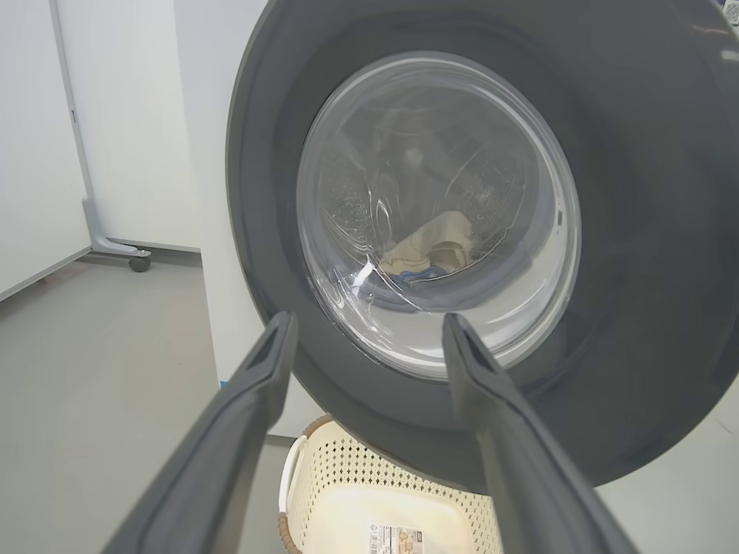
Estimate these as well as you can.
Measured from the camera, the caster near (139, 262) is 122.5 cm away.
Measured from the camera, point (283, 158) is 42.7 cm away.
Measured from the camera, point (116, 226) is 119.2 cm away.
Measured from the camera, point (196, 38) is 39.0 cm away.
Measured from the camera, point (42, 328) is 93.9 cm away.
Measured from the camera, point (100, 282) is 116.3 cm away.
